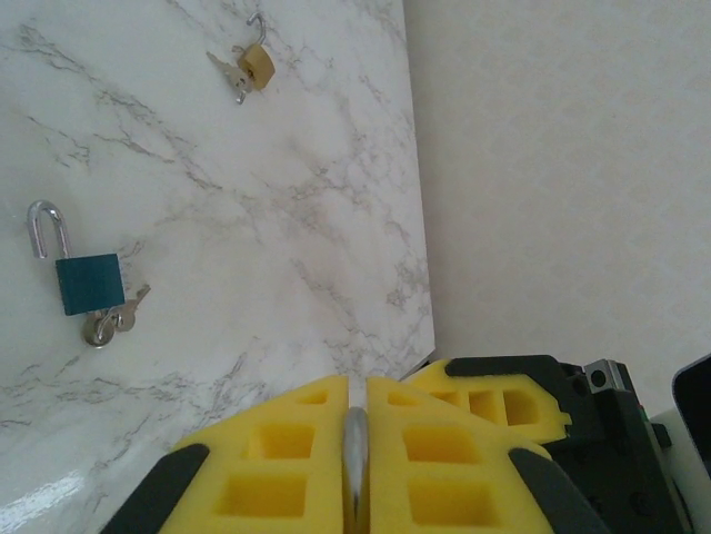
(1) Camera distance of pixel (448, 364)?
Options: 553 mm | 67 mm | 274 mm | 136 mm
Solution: 136 mm
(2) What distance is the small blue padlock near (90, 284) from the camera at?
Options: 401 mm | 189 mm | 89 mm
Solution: 189 mm
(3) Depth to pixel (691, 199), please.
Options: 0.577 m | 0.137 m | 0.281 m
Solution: 0.577 m
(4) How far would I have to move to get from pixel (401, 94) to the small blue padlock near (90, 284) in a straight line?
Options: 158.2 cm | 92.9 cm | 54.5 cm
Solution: 54.5 cm
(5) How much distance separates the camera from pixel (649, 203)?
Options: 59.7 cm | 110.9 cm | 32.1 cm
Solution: 59.7 cm
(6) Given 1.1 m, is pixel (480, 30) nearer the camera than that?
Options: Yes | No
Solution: Yes
